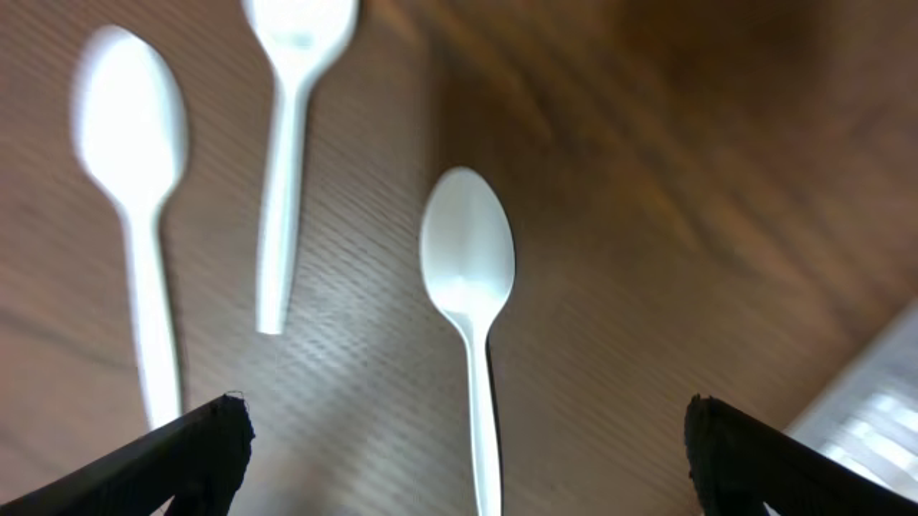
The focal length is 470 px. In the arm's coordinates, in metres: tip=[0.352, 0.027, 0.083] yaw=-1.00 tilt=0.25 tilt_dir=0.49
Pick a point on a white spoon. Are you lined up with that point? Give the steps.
White spoon: at (466, 238)
Spot straight below the gripper: (455, 294)
Gap right in the picture ≈ 0.005 m
Gap up in the picture ≈ 0.023 m
Picture right, in the arm's axes = (cos(yaw), sin(yaw)) = (cos(-1.00), sin(-1.00)) = (0.540, -0.841)
Picture up, in the arm's axes = (-sin(yaw), cos(yaw)) = (0.841, 0.540)
Move = gap right × picture right + gap up × picture up = 0.005 × (0.540, -0.841) + 0.023 × (0.841, 0.540) = (0.022, 0.008) m
Goal = tip + move = (0.352, 0.027) + (0.022, 0.008) = (0.374, 0.035) m
Length of the move = √(0.022² + 0.008²) = 0.023 m
Lined up (within 0.02 m)? 0.023 ≥ 0.02, so no
